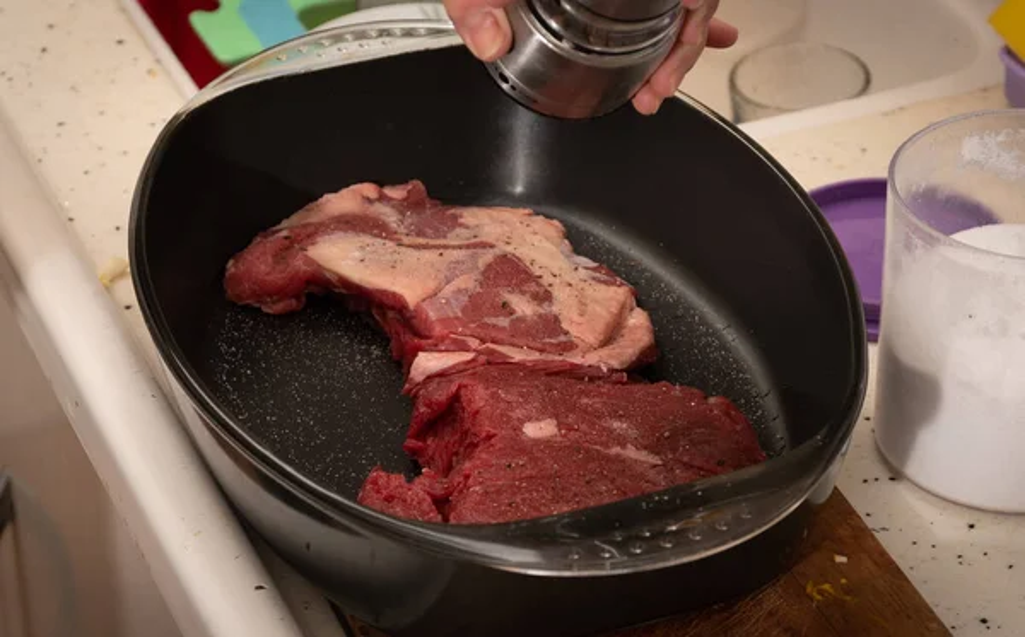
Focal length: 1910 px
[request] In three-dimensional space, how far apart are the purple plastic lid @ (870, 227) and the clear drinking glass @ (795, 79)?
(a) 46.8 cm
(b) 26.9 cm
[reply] (b)
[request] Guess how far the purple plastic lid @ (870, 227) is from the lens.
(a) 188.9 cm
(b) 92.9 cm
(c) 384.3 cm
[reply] (b)
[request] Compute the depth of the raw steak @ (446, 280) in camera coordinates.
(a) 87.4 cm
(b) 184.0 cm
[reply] (a)
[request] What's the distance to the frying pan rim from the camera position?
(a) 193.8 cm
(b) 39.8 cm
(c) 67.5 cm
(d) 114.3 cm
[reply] (c)
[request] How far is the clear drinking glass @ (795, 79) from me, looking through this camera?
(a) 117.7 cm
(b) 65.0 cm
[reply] (a)
